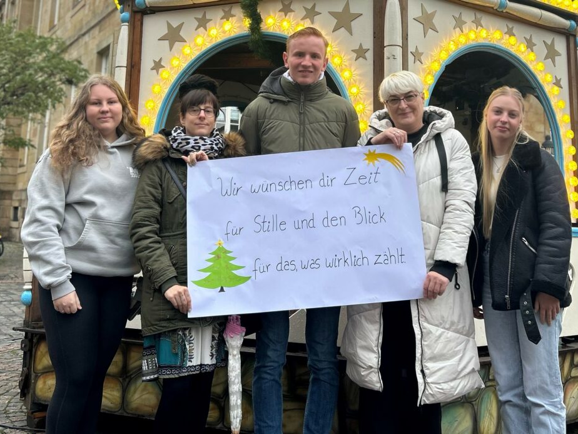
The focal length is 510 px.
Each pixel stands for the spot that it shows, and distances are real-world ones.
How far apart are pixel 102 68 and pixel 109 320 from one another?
15.7 m

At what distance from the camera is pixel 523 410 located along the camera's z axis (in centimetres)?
250

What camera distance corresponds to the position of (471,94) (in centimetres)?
725

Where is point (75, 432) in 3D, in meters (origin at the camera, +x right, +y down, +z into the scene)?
(-1.00, 1.01, 2.43)

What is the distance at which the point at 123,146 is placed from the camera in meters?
2.64

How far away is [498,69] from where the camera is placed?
6.45 metres

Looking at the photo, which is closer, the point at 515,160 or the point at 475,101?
the point at 515,160

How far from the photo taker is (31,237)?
7.73 ft

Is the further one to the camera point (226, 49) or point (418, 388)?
point (226, 49)

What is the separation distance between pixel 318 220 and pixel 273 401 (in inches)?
36.3

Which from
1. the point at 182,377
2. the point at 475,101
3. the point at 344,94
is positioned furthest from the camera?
the point at 475,101

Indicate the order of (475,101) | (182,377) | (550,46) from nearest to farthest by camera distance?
1. (182,377)
2. (550,46)
3. (475,101)

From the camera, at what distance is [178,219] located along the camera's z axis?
2514 mm

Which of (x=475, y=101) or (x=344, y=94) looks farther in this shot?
(x=475, y=101)

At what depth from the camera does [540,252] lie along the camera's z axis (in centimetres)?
236

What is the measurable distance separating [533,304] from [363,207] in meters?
0.92

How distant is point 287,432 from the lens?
11.2ft

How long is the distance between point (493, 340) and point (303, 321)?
1341 millimetres

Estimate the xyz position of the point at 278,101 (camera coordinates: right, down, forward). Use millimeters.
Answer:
(-54, -611, 2714)

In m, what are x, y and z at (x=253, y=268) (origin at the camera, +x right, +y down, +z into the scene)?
(-0.18, 0.26, 2.59)

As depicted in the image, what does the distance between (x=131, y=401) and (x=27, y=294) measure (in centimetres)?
109

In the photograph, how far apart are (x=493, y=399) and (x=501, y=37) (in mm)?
3534

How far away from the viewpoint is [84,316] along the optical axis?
239 centimetres
